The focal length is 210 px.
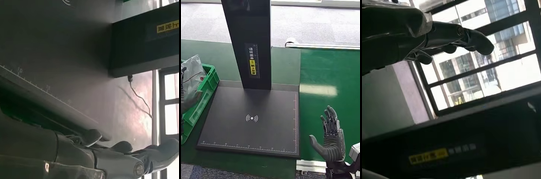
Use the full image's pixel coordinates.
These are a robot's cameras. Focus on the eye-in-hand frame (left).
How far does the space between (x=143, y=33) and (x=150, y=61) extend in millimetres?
76

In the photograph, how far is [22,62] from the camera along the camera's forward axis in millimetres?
274

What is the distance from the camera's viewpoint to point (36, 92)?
0.927ft

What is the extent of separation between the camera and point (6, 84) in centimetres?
25.0

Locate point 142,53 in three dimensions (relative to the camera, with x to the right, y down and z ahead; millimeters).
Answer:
(113, -77, 435)

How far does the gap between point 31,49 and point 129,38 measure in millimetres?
257

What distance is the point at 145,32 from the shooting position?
451 mm

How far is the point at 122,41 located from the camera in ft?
1.59

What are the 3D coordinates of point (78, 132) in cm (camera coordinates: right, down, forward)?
(-1.8, 7.4, 36.4)

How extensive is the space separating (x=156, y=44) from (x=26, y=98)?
0.921 feet

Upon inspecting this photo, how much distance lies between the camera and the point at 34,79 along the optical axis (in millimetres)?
284

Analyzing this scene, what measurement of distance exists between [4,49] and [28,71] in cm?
3.8

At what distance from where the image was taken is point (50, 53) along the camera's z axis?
32.0 cm

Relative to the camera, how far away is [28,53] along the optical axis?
0.28 metres
